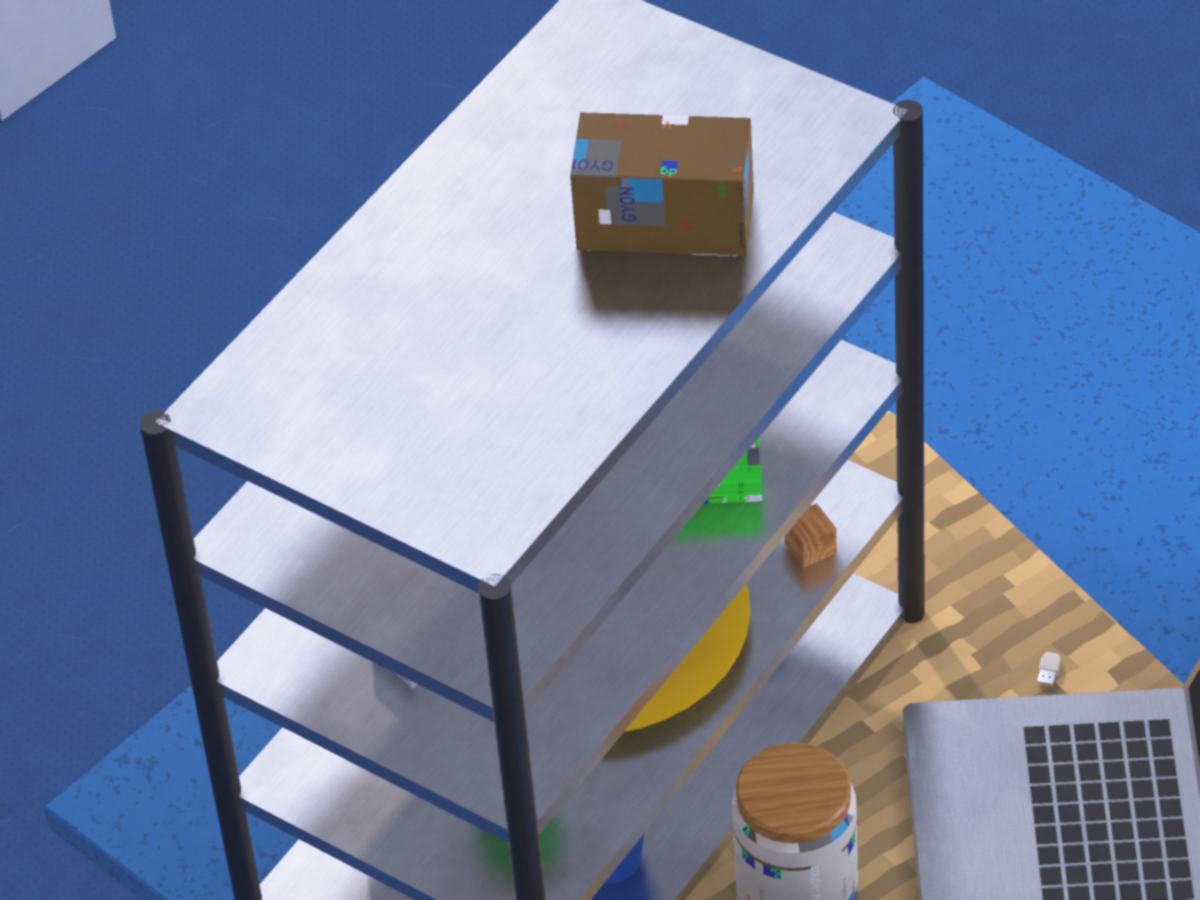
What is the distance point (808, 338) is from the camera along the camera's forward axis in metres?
3.124

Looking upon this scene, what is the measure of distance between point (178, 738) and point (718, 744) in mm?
421

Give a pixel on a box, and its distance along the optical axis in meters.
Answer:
(662, 183), 2.952 meters

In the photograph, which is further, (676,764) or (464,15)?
(464,15)

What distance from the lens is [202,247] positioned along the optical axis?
5.003m

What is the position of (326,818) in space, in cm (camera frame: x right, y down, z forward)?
(-19.7, 26.5, 319.8)

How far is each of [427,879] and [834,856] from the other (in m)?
0.294

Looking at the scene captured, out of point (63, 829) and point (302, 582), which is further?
point (63, 829)

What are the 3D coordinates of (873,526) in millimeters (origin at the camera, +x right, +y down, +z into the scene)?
(206, 58, 3354)

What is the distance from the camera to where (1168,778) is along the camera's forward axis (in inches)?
131.87

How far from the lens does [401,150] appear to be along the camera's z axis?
508.9 cm

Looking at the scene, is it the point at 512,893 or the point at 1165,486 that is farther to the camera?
the point at 1165,486

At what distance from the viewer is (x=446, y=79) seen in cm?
516.4

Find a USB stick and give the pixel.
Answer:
[1048, 669]

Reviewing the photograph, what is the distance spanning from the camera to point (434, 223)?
9.953 ft

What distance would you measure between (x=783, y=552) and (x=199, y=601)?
0.506m

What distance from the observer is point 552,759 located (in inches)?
120.26

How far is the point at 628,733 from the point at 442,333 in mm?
412

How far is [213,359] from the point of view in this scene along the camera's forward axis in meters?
4.886
